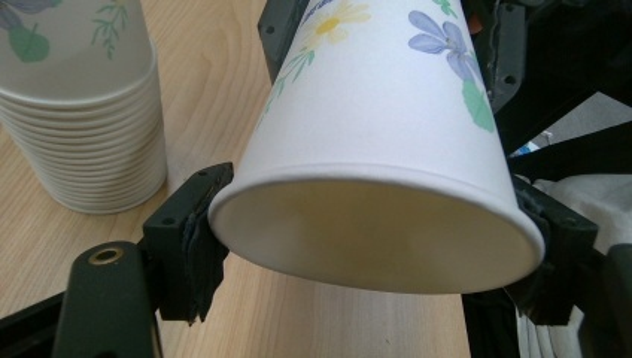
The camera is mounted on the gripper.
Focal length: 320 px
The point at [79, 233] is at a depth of 19cm.
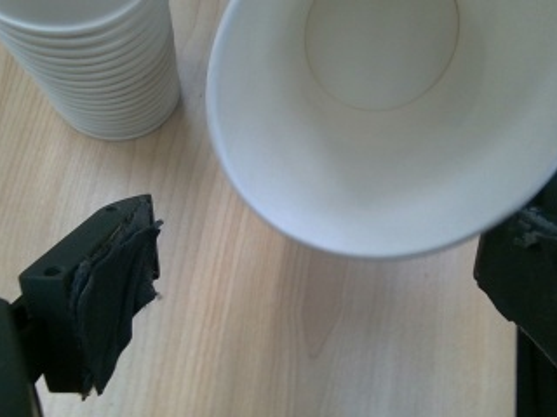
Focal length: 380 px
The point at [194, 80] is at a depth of 24cm.
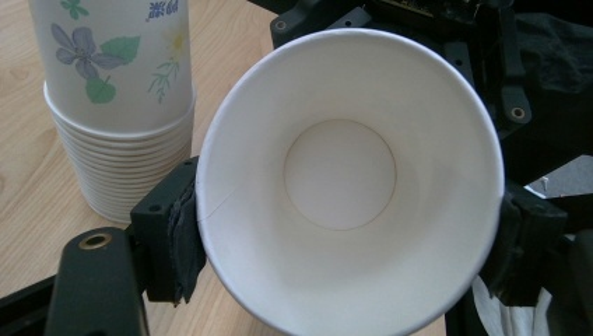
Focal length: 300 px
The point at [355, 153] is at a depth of 12cm.
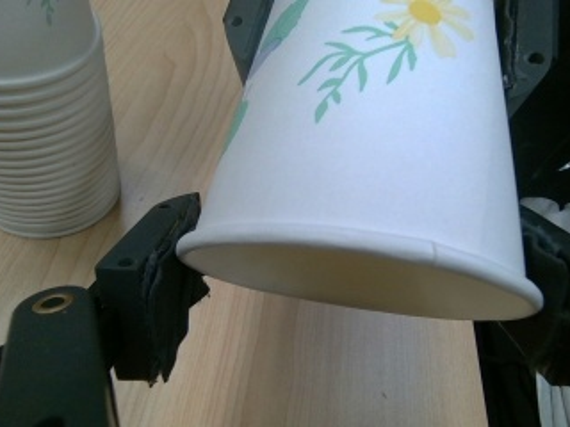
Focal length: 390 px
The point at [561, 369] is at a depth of 7cm.
